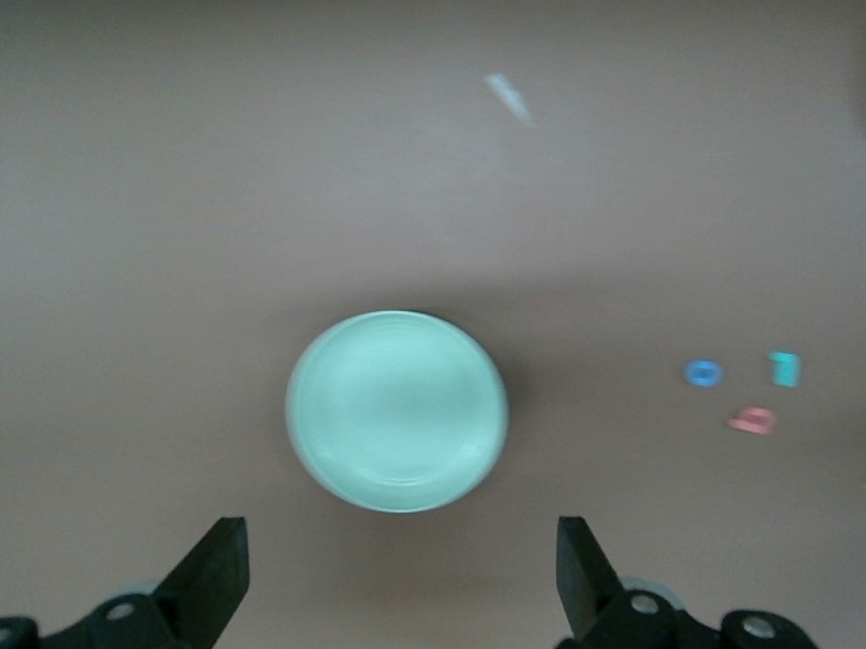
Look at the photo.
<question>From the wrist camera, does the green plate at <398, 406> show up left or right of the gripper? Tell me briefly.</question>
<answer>To grasp the green plate at <398, 406>, the jaws have to slide left.</answer>
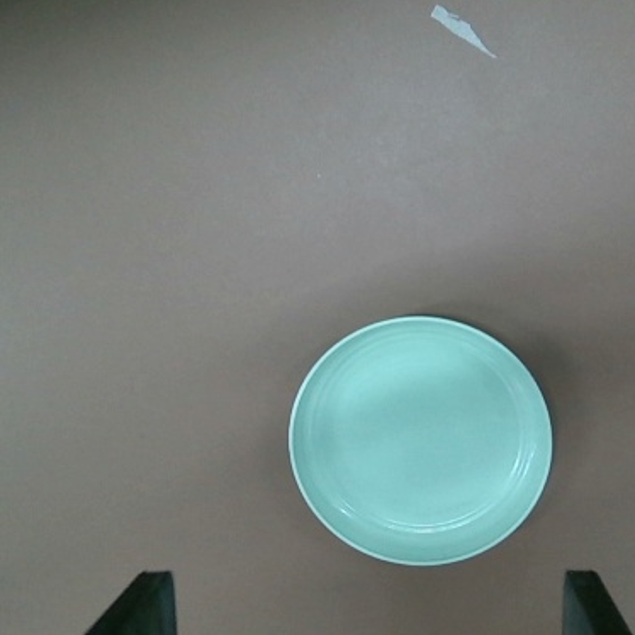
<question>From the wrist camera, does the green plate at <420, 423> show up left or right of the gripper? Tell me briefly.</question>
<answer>To grasp the green plate at <420, 423>, the jaws have to slide right.</answer>
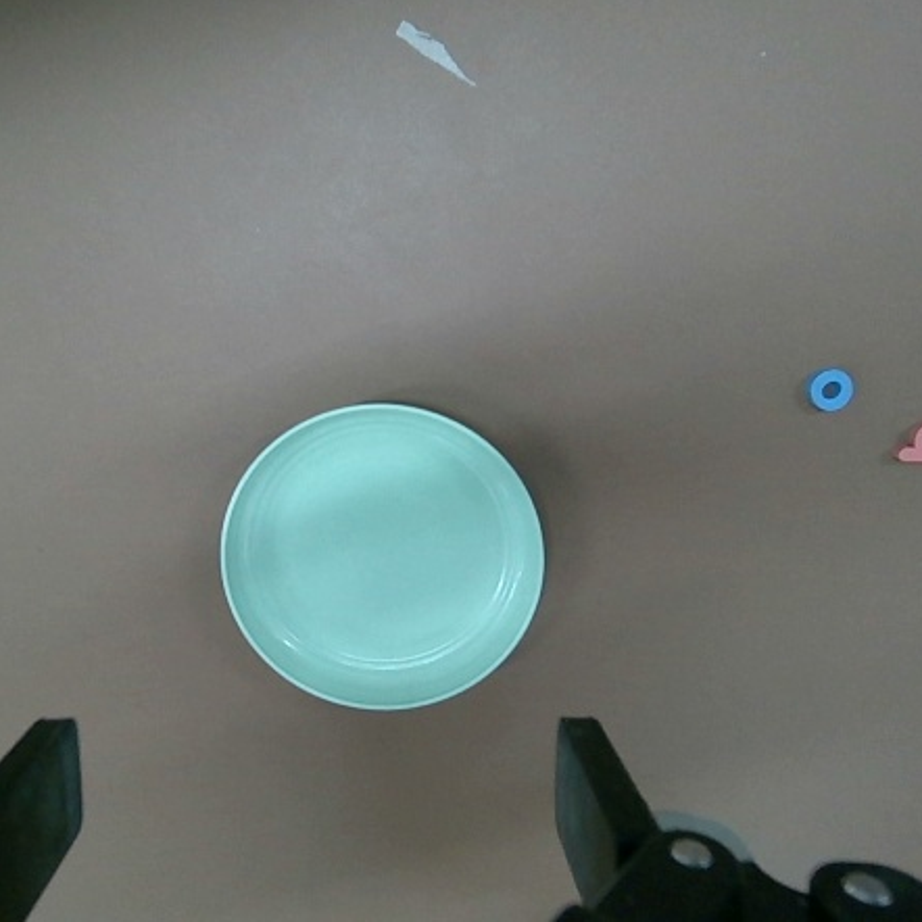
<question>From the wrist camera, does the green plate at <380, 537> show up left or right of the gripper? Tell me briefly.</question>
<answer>To grasp the green plate at <380, 537>, the jaws have to slide right.</answer>
